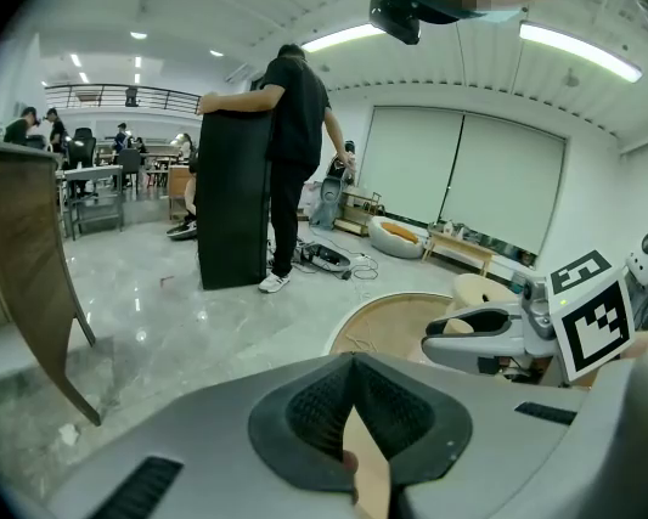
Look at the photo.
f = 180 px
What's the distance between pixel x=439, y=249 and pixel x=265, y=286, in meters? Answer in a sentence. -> The segment joining pixel x=439, y=249 and pixel x=265, y=286 has a length of 2.561m.
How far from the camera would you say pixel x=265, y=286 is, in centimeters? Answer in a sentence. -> From the viewpoint of this photo, pixel x=265, y=286 is 118.2cm away.
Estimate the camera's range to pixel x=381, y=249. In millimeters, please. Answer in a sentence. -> The estimated depth of pixel x=381, y=249 from the camera is 2555mm.
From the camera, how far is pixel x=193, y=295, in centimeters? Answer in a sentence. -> The camera is separated from pixel x=193, y=295 by 97.3cm.
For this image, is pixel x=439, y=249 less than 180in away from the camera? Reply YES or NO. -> YES
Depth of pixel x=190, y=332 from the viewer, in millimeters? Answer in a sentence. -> Pixel x=190, y=332 appears at a camera distance of 738mm.
